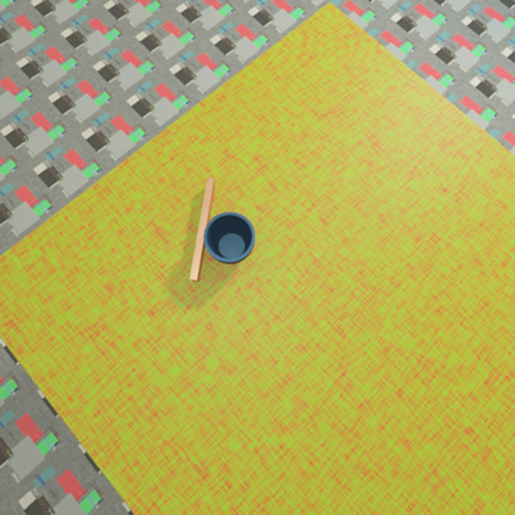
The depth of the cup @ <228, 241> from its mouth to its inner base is 5cm.
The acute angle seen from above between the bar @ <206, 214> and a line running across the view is 83°.
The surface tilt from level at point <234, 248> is 0°.
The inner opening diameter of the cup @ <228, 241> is 6cm.
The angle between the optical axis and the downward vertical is 13°.
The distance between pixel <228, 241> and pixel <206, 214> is 5cm.
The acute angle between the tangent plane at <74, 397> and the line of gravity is 90°.
